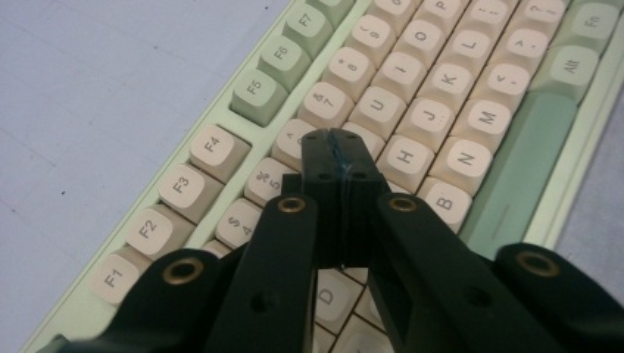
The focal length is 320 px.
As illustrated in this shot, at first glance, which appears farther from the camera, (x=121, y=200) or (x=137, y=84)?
(x=137, y=84)

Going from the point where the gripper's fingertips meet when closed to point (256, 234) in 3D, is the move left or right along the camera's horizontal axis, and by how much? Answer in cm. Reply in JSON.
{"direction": "left", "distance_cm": 1.6}

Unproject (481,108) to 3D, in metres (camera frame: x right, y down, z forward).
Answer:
(0.064, -0.026, 0.119)

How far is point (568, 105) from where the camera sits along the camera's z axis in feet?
0.383

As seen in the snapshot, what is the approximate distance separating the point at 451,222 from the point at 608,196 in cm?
7.8

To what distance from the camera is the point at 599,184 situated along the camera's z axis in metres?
0.132

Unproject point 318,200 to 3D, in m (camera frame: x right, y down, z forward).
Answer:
(0.002, 0.006, 0.083)

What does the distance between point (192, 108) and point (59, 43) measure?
0.119 m

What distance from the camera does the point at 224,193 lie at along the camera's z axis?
0.122 meters

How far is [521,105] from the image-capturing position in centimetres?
12.4

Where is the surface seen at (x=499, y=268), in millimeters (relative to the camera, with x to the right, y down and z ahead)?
(38, 18, 64)

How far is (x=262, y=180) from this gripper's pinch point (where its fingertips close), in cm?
2.5

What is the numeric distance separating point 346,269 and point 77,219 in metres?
0.144

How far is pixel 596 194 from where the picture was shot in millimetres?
130

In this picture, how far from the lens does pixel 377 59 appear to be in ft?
0.431

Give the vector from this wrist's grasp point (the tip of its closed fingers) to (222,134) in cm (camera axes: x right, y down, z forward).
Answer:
(-3.9, -1.1, 1.4)

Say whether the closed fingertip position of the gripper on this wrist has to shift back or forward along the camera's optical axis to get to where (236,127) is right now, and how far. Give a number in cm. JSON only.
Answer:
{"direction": "forward", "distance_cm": 2.5}

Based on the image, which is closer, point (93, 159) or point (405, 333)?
point (405, 333)

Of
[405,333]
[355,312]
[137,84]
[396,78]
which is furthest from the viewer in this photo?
[137,84]

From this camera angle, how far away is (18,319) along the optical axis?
14.8cm

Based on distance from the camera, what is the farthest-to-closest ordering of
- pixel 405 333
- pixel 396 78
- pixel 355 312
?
pixel 396 78 → pixel 355 312 → pixel 405 333

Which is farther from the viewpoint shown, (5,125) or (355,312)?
(5,125)

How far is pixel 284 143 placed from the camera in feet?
0.393

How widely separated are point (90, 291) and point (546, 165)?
170mm

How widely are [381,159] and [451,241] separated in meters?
0.058

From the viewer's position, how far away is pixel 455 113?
0.124m

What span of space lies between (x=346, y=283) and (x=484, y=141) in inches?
2.82
